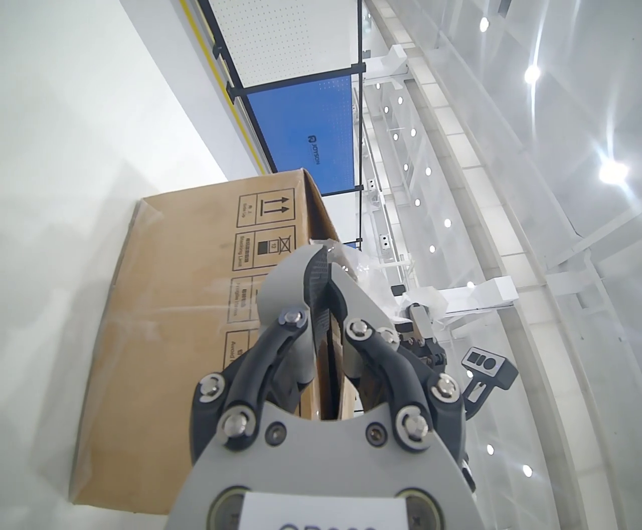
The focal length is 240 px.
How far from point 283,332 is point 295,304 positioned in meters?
0.01

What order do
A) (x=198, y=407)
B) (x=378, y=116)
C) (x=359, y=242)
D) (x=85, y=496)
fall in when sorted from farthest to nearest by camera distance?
1. (x=378, y=116)
2. (x=359, y=242)
3. (x=85, y=496)
4. (x=198, y=407)

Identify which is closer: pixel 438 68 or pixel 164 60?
pixel 164 60

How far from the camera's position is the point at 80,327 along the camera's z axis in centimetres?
15.8

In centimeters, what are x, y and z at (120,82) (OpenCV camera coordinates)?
(-20.0, -17.6, 21.4)

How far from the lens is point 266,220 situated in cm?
18.7

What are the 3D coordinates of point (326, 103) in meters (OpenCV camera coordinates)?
(-0.011, -1.493, 2.179)

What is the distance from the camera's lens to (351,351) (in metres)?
0.09

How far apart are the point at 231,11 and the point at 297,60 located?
541 millimetres

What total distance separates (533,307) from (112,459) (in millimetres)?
7296

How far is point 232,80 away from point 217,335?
2.48 metres

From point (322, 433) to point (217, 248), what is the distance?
0.16m

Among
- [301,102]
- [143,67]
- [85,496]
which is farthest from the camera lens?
[301,102]

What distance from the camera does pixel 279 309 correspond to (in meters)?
0.09

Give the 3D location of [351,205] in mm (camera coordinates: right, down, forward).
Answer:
(353, -864, 3486)

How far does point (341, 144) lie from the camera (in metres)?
2.58

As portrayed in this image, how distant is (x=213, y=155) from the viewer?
162.6cm

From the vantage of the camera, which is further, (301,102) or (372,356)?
(301,102)

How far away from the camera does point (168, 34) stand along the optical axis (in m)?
1.21

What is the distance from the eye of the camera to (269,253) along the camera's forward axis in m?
0.17

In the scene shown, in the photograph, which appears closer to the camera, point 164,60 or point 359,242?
point 164,60

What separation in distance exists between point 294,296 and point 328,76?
96.70 inches

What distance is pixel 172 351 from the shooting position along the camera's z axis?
0.15m
